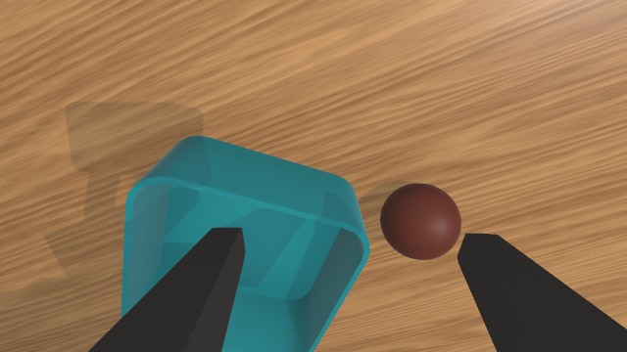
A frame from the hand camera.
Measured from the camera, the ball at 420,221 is fourteen centimetres away.
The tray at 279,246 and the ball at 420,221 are ten centimetres apart.
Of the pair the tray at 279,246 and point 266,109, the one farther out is the tray at 279,246.
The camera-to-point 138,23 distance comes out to thirteen centimetres.
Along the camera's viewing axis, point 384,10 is thirteen centimetres out.
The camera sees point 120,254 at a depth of twenty centimetres.
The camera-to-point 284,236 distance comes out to nineteen centimetres.
